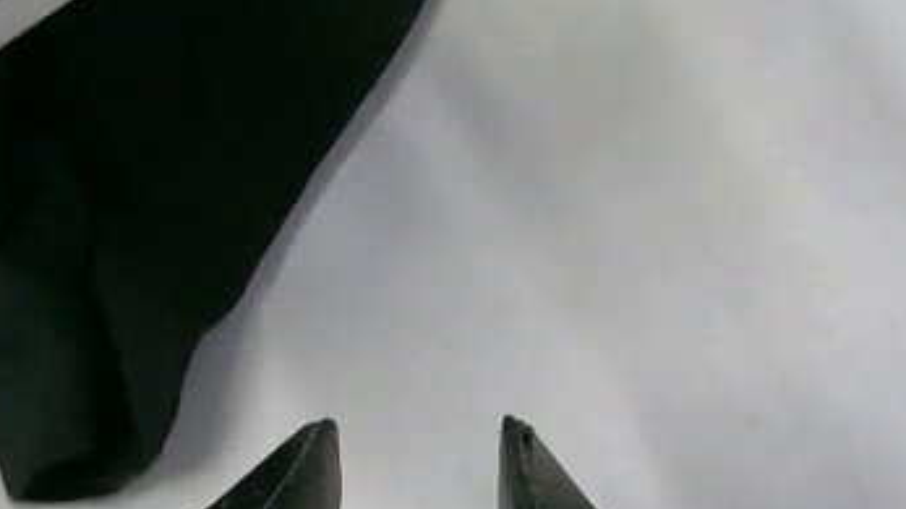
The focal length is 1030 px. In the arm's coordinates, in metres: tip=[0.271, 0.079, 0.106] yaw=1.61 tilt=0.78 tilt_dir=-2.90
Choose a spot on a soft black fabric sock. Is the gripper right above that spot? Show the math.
Soft black fabric sock: at (108, 178)
Where the gripper would land: (518, 353)
Error right in the picture ≈ -0.099 m
Error up in the picture ≈ 0.042 m
Picture right, in the arm's axes = (cos(yaw), sin(yaw)) = (cos(1.61), sin(1.61)) = (-0.039, 0.999)
Picture up, in the arm's axes = (-sin(yaw), cos(yaw)) = (-0.999, -0.039)
Move = error right × picture right + error up × picture up = -0.099 × (-0.039, 0.999) + 0.042 × (-0.999, -0.039) = (-0.038, -0.101) m
Target = tip + move = (0.271, 0.079) + (-0.038, -0.101) = (0.233, -0.022) m
Distance to move = √((-0.038)² + (-0.101)²) = 0.108 m
Lined up (within 0.02 m)? 0.108 ≥ 0.02, so no
